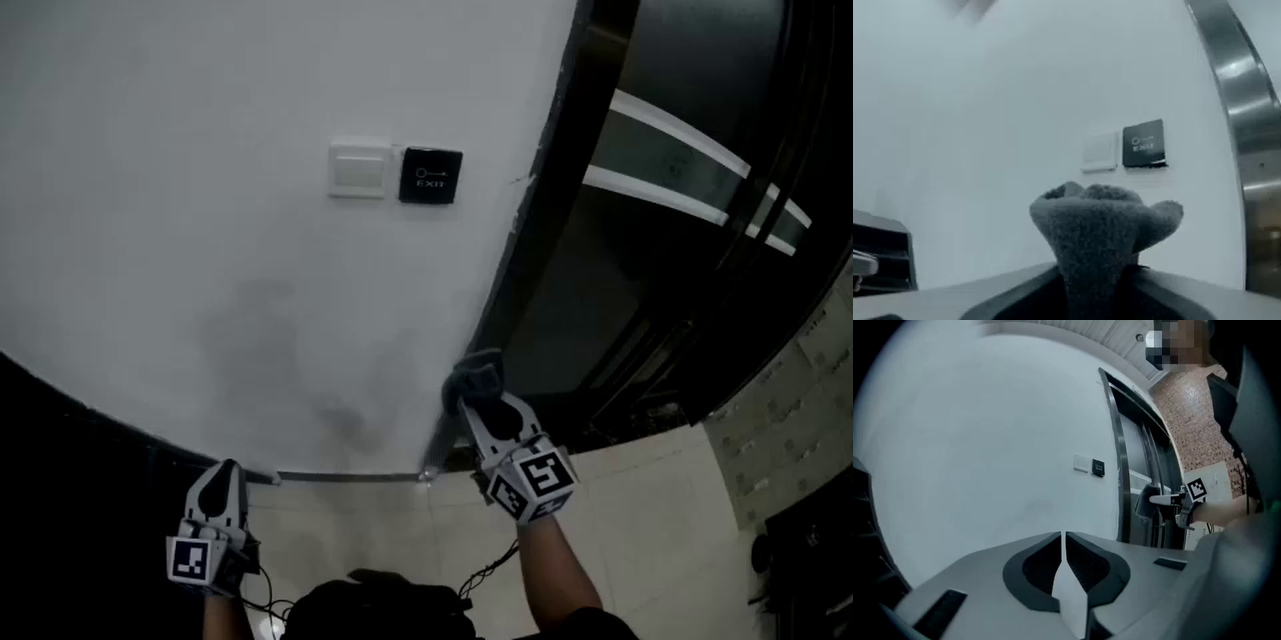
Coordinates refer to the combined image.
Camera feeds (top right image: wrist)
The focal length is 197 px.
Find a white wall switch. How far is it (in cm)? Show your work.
Position in the image: (1099, 153)
Endpoints: (1101, 134), (1101, 171)
Size in pixels = 171 − 134 = 37 px
Physical size ≈ 8.1 cm
Depth = focal length × physical size / size in pixels = 197 × 8.1 / 37 = 43.1 cm
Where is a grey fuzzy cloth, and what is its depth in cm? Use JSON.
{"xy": [1099, 225], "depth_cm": 7.6}
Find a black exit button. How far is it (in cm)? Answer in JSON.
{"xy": [1144, 144], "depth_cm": 36.0}
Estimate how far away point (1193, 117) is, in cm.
32.0
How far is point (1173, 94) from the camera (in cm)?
35.7
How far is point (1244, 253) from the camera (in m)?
0.21
